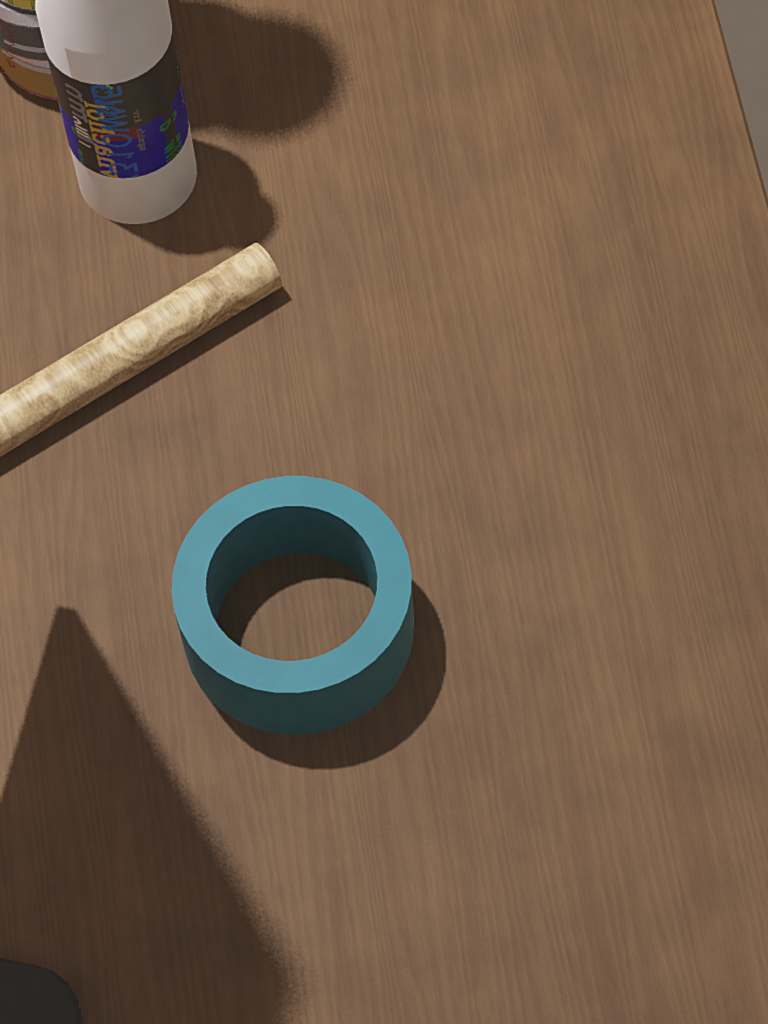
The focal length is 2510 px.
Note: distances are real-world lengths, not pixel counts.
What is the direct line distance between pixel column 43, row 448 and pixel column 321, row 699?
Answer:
20.4 centimetres
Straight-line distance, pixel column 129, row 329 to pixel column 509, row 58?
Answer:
25.6 centimetres
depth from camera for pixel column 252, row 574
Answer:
116.5 centimetres
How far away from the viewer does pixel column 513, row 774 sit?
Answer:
111.5 centimetres
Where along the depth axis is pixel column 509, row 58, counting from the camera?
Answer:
129.4 centimetres
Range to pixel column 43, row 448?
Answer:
119.9 centimetres
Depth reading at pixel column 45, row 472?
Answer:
119.3 centimetres
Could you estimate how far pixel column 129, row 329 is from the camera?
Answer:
119.8 centimetres
